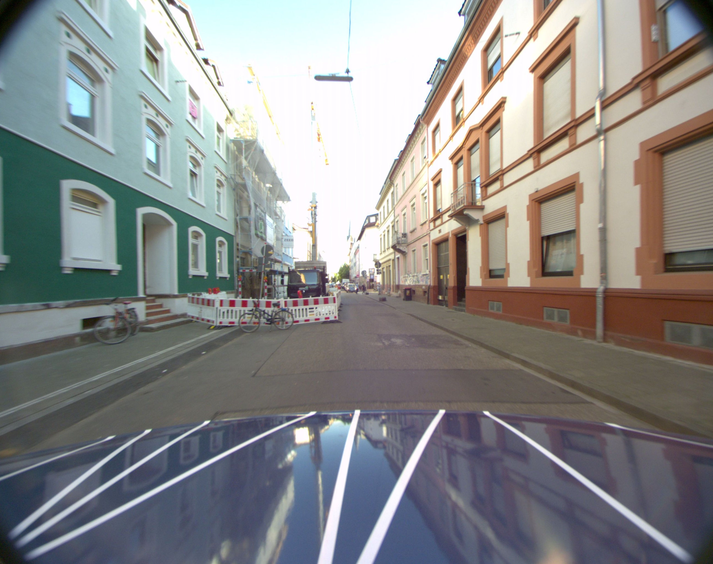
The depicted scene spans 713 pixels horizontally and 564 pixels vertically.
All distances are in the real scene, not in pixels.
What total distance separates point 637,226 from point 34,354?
39.6 ft

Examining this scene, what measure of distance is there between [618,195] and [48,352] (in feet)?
40.2

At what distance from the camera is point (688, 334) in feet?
13.6

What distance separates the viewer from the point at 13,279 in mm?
4725

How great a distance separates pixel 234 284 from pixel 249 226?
3.53 m

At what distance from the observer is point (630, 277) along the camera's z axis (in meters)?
5.00

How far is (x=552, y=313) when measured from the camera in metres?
6.77

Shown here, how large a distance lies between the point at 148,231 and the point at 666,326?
14168mm

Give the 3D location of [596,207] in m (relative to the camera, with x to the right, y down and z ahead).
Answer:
(5.32, -1.72, 5.59)

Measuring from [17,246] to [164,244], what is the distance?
4.56 metres

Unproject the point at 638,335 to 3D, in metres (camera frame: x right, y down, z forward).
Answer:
(5.42, 0.97, 4.83)

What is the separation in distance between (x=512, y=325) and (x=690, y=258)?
444 cm

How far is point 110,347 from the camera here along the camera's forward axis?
6.37 meters

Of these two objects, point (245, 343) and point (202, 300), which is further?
point (202, 300)

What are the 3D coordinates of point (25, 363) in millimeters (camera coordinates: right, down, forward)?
(-6413, 1510, 4838)

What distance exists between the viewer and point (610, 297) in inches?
208

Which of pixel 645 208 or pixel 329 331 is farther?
pixel 329 331

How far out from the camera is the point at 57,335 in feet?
17.8

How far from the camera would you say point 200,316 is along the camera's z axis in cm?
1094

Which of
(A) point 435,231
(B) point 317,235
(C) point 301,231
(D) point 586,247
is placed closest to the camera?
(D) point 586,247

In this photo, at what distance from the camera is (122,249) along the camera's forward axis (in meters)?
7.10

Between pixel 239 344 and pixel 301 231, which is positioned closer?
pixel 239 344

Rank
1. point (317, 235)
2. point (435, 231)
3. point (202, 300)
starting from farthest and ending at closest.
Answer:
point (317, 235)
point (435, 231)
point (202, 300)
